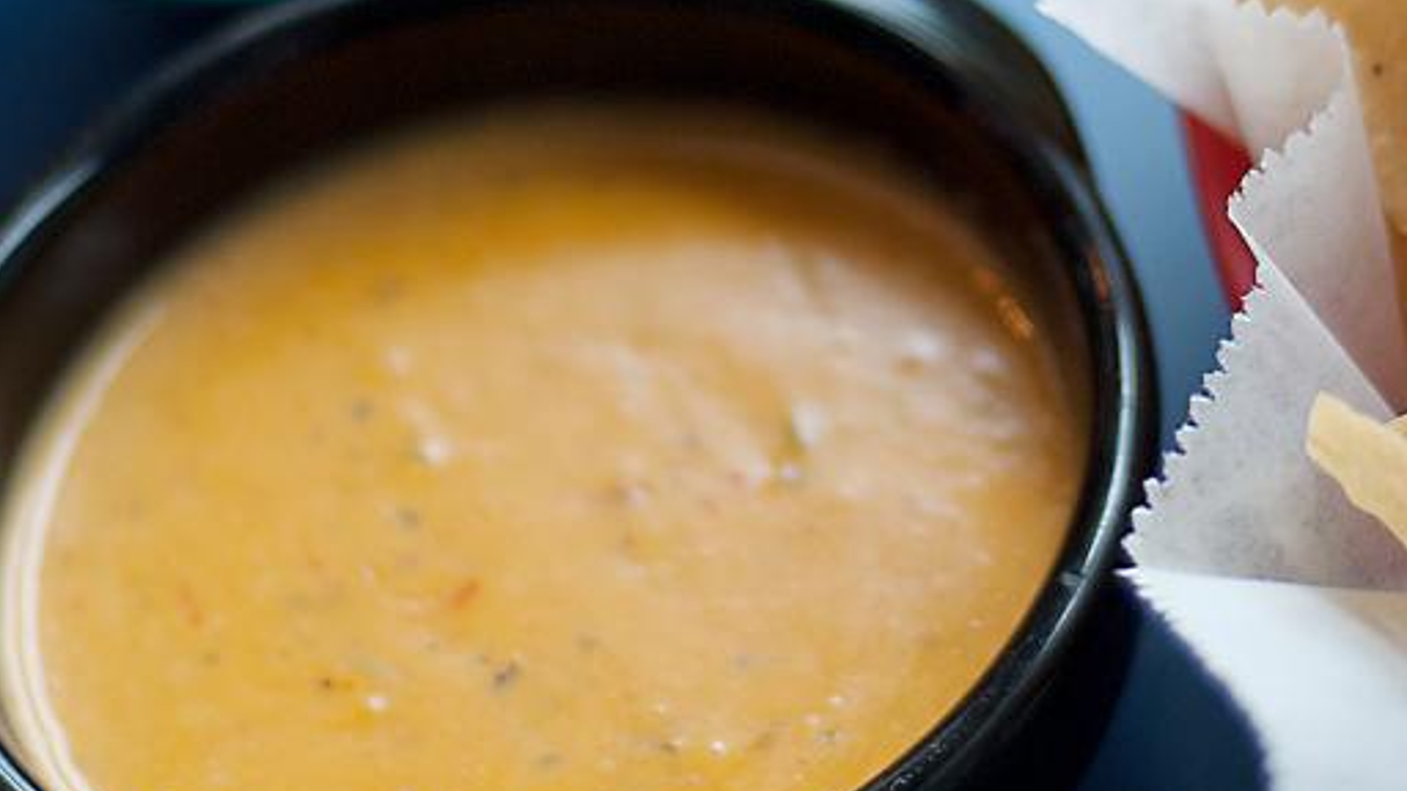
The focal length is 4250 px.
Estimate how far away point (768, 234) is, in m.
0.42
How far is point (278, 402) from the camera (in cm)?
40.2
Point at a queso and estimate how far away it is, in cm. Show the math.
Pixel: (526, 512)
Edge pixels: (6, 668), (1053, 363)
Size in pixels = sqrt((1053 - 6)^2 + (668 - 363)^2) = 1091 px
Actual size ≈ 10.0 cm
Distance = focal length * actual size / size in pixels = 4250 * 10.0 / 1091 = 39.0 cm
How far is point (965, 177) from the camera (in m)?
0.41
